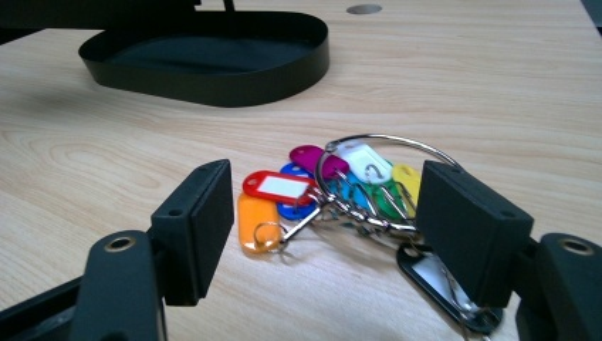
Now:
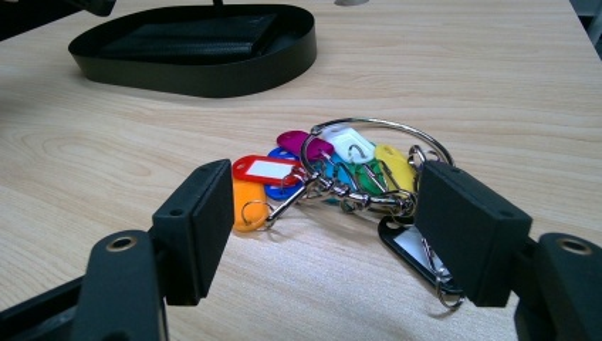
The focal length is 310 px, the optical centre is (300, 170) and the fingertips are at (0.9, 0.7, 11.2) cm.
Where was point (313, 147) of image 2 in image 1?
[328, 165]
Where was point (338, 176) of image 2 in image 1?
[354, 198]
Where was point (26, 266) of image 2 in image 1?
[29, 281]
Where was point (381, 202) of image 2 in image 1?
[401, 229]
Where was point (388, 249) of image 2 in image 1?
[407, 278]
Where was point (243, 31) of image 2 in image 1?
[255, 39]
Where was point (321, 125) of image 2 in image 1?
[336, 141]
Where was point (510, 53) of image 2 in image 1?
[529, 68]
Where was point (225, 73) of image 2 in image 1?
[237, 82]
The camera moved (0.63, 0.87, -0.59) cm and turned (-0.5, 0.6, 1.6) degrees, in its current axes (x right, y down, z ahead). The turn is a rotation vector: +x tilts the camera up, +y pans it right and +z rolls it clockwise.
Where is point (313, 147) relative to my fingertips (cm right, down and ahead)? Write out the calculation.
In image 1: (328, 165)
Lens distortion: small
With the camera's turn undone = (328, 165) rotated by (0.5, -0.6, -1.6) degrees = (325, 162)
Disparity in y = 162 - 147 = 15 px
Pixels from centre = 162 - 170 = -8 px
Depth = (focal length * move down - pixels from centre * move ahead) / disparity = (310 * 0.87 - (-8) * (-0.59)) / 15 = (269.7 - 4.72) / 15 = 264.98 / 15 = 17.7 cm
Right of the camera = (x - centre x) * depth / focal length = (313 - 300) * 17.7 / 310 = 0.7 cm
Down from the camera = (y - centre y) * depth / focal length = (147 - 170) * 17.7 / 310 = -1.3 cm
Offset = (right, down, depth) - fingertips = (0.7, -1.3, 17.7) - (0.9, 0.7, 11.2) = (-0.2, -2.0, 6.5) cm
Between the fingers? no
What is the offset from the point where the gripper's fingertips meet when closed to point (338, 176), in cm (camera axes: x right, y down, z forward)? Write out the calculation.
In image 1: (354, 198)
Lens distortion: small
With the camera's turn undone = (354, 198) rotated by (0.5, -0.6, -1.6) degrees = (351, 194)
Disparity in y = 194 - 176 = 18 px
Pixels from centre = 194 - 170 = 24 px
Depth = (focal length * move down - pixels from centre * move ahead) / disparity = (310 * 0.87 - 24 * (-0.59)) / 18 = (269.7 - (-14.16)) / 18 = 283.86 / 18 = 15.8 cm
Right of the camera = (x - centre x) * depth / focal length = (338 - 300) * 15.8 / 310 = 1.9 cm
Down from the camera = (y - centre y) * depth / focal length = (176 - 170) * 15.8 / 310 = 0.3 cm
Offset = (right, down, depth) - fingertips = (1.9, 0.3, 15.8) - (0.9, 0.7, 11.2) = (1.0, -0.4, 4.6) cm
Between the fingers? no
